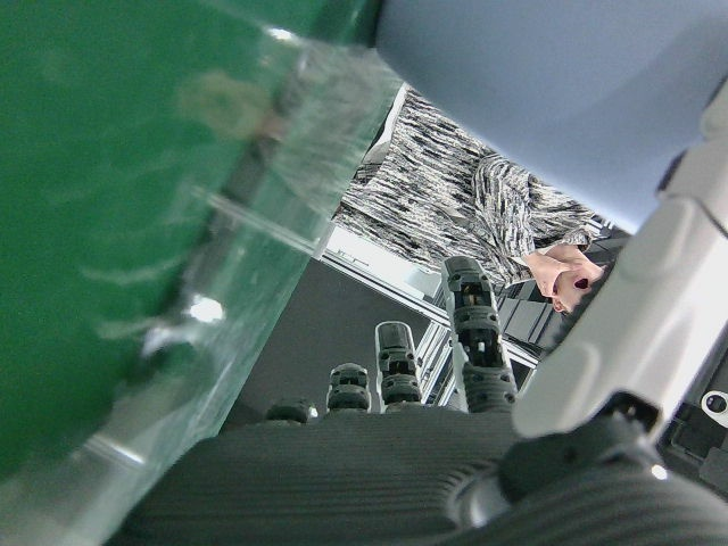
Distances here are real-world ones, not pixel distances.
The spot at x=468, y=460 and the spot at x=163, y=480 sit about 4.9 cm from each other.
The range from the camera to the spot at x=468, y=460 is 8.4 cm.
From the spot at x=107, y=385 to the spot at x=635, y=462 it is 7.3 cm.
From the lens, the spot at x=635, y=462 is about 6.8 cm away.
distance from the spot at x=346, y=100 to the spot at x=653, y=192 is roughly 7.6 cm
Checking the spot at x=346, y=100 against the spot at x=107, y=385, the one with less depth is the spot at x=107, y=385.
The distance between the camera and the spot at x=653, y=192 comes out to 11.4 cm.
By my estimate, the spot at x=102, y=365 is 7.1 cm from the camera.
